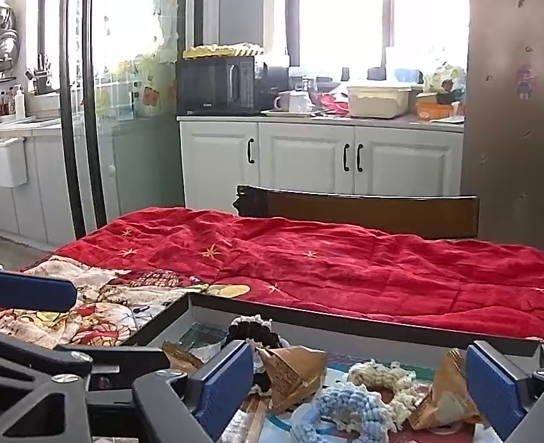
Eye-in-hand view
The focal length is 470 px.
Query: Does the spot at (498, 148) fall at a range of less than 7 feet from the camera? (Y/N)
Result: Y
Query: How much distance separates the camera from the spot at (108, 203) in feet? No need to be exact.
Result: 7 feet
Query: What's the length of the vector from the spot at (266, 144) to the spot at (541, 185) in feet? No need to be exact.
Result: 4 feet
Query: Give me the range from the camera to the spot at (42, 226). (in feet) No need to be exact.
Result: 9 feet
